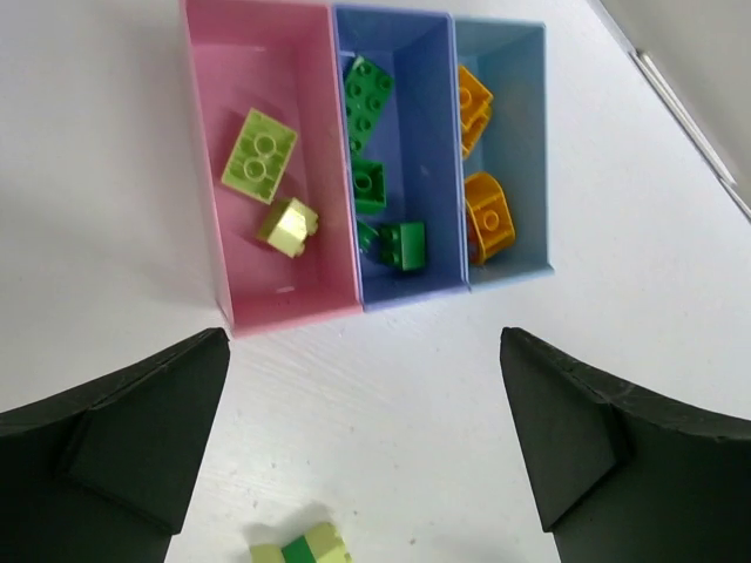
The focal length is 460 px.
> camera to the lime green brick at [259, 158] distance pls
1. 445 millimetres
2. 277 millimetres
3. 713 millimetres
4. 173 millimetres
2.
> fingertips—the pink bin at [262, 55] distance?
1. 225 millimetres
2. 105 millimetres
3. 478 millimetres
1.
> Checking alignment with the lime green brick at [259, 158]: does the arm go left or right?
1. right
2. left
2.
